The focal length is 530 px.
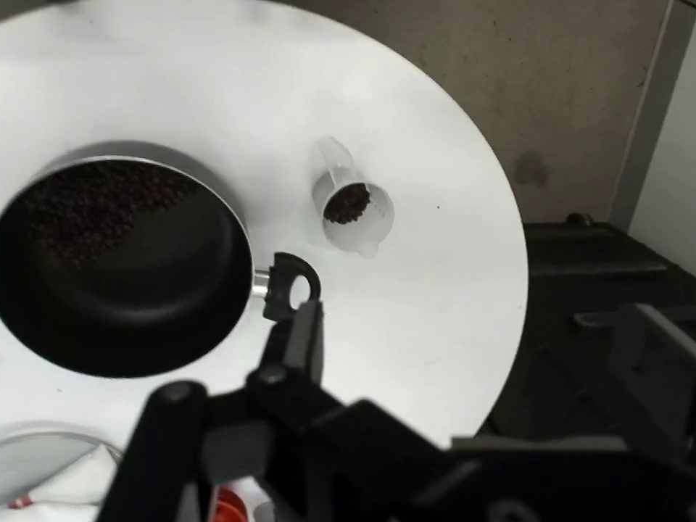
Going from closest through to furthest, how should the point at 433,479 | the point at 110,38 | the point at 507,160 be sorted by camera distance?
the point at 433,479
the point at 110,38
the point at 507,160

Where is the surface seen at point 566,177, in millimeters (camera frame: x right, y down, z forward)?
(674, -256, 1618)

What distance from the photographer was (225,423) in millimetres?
108

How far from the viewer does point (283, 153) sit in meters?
0.613

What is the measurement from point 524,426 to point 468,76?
902mm

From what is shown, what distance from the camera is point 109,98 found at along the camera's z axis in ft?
1.800

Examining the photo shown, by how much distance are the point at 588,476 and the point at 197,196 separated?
573mm

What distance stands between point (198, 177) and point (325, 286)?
252 mm

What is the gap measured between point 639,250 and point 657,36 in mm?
616

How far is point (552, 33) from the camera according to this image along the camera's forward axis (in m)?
1.414

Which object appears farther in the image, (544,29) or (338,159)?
(544,29)

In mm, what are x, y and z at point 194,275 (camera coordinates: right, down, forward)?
(-186, 18, 653)

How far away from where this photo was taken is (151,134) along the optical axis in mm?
573

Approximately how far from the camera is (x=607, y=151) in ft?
5.274

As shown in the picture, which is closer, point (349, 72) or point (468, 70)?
point (349, 72)

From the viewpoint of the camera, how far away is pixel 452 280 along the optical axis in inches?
29.66

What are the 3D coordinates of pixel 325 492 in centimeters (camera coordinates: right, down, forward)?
(-0.4, 4.2, 9.6)

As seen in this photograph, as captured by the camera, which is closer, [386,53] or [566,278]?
[386,53]

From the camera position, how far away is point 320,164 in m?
0.630

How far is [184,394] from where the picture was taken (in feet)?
0.344

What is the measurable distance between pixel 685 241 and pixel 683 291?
228 mm

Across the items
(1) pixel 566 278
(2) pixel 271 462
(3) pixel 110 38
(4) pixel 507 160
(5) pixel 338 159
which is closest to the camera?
(2) pixel 271 462
